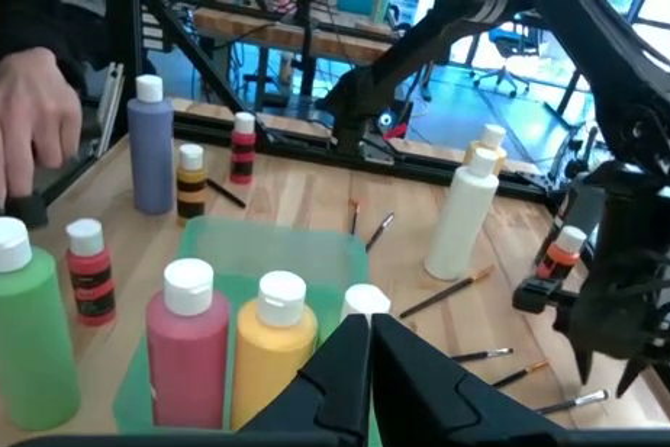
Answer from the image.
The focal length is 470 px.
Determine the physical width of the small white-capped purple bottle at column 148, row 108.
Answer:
Around 45 mm
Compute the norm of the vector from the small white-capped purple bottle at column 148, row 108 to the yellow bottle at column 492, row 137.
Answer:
Around 414 mm
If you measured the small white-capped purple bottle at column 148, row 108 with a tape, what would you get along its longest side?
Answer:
Around 164 mm
